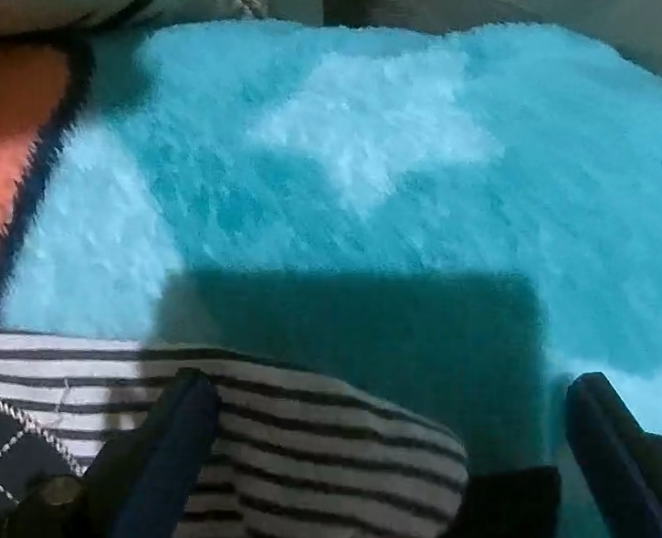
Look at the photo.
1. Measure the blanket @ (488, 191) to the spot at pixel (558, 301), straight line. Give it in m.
Best guess: 0.033 m.
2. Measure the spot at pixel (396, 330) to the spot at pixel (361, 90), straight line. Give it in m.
Best guess: 0.063 m.
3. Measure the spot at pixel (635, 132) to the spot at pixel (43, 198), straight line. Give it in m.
Best guess: 0.167 m.
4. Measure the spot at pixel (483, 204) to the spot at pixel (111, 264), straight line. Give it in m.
Best guess: 0.093 m.
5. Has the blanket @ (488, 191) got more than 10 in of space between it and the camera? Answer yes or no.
no
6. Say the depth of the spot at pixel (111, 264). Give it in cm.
Roughly 13.0 cm from the viewpoint.
